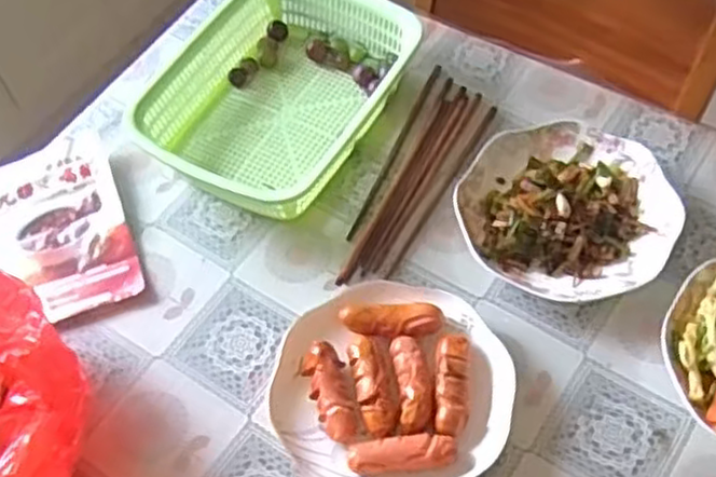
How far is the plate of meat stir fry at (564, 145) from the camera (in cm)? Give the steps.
Opposite edges: (454, 211), (684, 211)
Real span ≈ 22.1 cm
Span in pixels = 684 − 454 = 230 px
Focal length ≈ 770 px
Distance from the camera = focal length × real span ÷ span in pixels = 770 × 22.1 ÷ 230 = 74.0 cm
